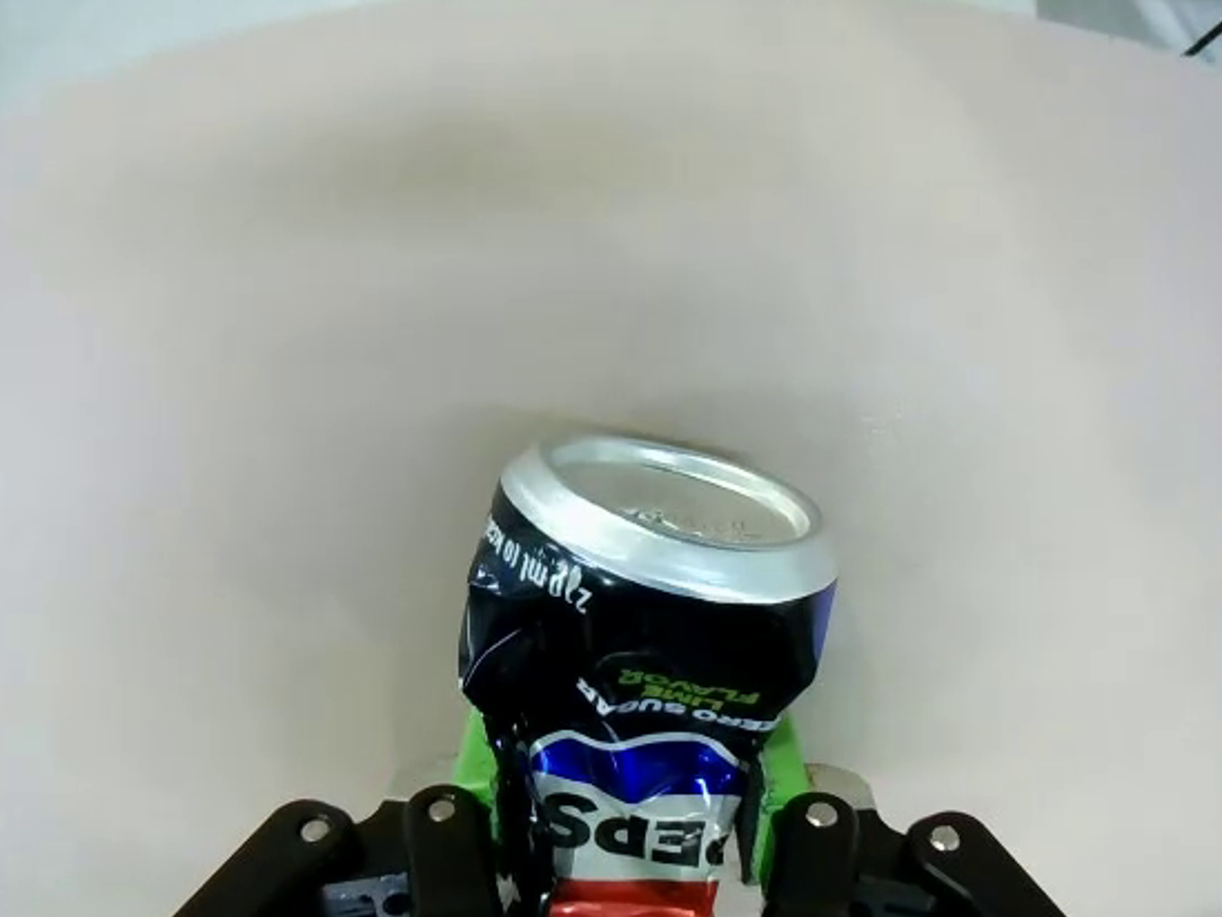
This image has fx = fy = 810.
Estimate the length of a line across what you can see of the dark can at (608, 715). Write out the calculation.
True size ≈ 4.5 cm
Opposite edges: (463, 690), (761, 743)
Size in pixels = √((761 − 463)² + (743 − 690)²) = 303 px
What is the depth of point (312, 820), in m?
0.101
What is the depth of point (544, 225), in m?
0.132
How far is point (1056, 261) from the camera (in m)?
0.128
